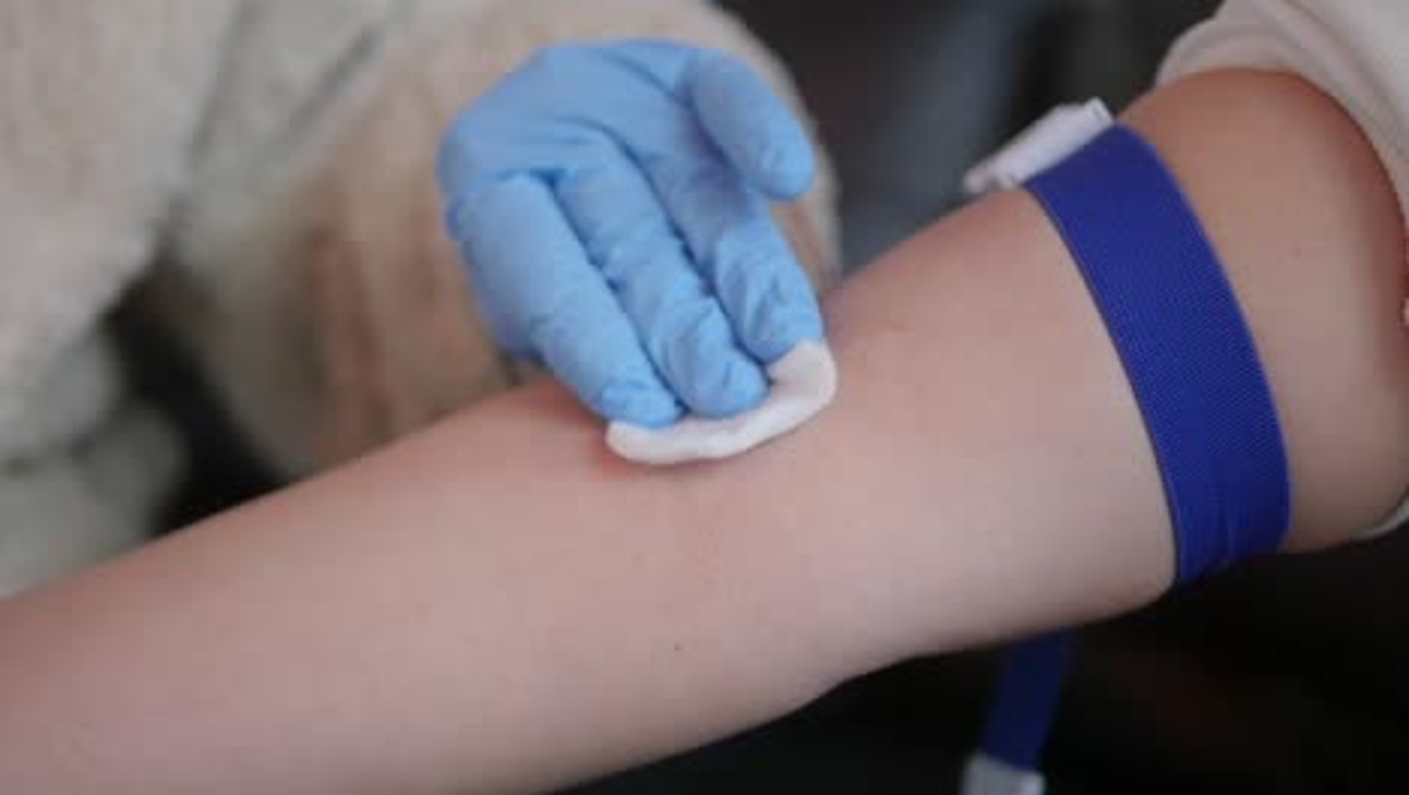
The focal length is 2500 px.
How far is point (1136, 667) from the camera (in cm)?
74.6
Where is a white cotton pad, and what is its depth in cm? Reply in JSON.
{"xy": [745, 429], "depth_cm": 55.4}
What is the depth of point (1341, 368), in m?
0.56
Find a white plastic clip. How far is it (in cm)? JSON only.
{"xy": [1040, 146], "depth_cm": 61.6}
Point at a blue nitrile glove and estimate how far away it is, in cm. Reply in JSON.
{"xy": [633, 224], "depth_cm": 61.9}
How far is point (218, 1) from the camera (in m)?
0.66
